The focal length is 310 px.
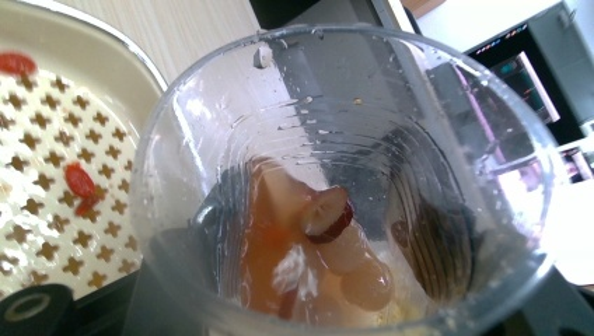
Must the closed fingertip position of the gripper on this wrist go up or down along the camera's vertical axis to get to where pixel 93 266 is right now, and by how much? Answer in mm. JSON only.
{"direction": "down", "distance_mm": 36}

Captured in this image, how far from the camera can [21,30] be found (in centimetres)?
12.8

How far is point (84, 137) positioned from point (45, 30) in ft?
0.160

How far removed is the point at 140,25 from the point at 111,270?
0.974 feet

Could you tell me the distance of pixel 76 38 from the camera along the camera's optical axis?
0.142 meters

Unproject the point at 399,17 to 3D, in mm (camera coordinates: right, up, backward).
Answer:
(534, 776, -1563)

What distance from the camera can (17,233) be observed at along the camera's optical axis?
116mm

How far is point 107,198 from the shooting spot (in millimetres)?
144

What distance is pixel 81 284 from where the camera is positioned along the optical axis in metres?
0.124

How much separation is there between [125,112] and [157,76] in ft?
0.086

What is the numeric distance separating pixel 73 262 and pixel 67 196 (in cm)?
2.9

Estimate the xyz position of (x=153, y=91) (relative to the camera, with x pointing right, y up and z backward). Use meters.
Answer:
(-0.077, 0.041, -0.163)

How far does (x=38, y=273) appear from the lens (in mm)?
116

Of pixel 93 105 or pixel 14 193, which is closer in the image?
pixel 14 193

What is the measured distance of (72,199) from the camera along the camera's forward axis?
133 millimetres

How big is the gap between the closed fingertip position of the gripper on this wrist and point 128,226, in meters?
0.100

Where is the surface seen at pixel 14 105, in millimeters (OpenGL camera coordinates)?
(-119, 26, -128)

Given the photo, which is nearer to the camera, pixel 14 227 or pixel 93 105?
pixel 14 227

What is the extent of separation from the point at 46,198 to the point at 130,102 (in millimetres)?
62

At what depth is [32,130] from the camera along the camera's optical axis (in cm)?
13.0

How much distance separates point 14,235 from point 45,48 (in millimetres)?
85

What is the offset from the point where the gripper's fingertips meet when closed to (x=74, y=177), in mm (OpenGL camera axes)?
(-109, 2, -24)

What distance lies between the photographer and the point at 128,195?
0.153 m
